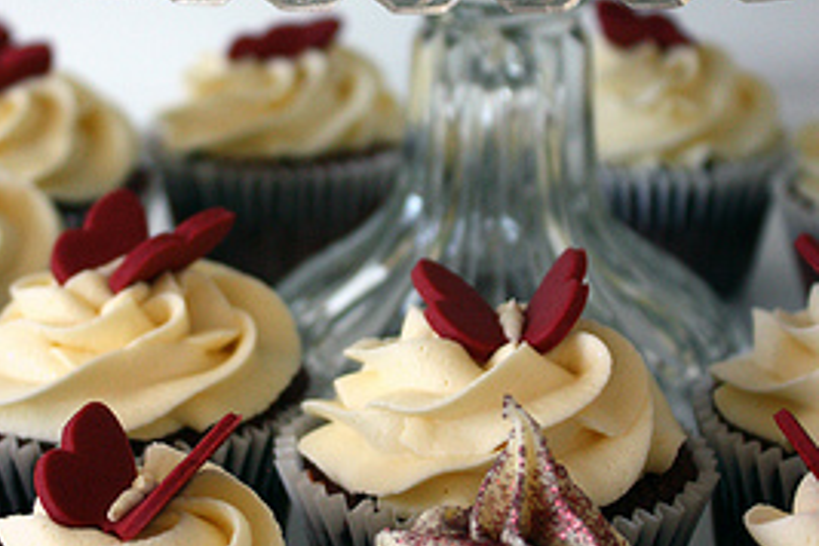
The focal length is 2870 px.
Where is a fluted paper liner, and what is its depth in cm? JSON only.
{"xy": [369, 516], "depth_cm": 54.5}
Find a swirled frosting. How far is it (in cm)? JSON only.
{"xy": [464, 424], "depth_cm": 53.9}
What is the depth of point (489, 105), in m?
0.652
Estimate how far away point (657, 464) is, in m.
0.558
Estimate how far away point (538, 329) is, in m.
0.548
